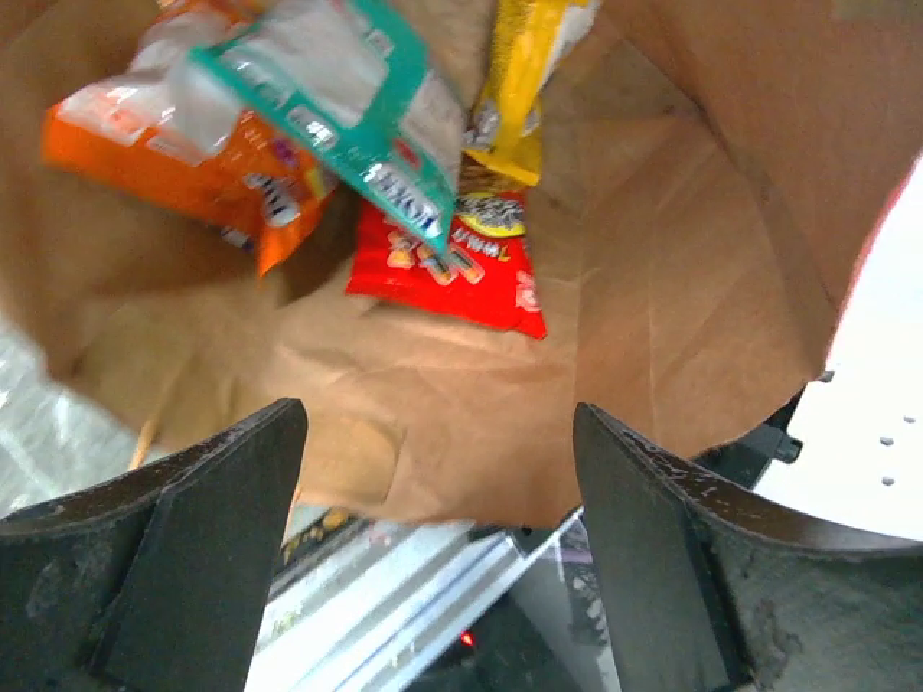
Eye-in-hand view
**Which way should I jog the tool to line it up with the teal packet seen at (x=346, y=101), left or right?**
Left.

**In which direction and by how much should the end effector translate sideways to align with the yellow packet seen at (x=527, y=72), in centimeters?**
Right 3.4 centimeters.

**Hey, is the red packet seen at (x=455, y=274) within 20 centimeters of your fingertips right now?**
Yes.

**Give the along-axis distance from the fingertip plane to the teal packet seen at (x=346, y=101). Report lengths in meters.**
0.171 meters.

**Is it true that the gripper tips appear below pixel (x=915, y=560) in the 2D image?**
No.

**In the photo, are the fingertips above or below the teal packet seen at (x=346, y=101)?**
Below.

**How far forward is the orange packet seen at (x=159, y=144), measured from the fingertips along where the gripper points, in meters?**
0.136 meters.

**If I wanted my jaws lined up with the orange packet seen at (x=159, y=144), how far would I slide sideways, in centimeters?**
Left 13.0 centimeters.

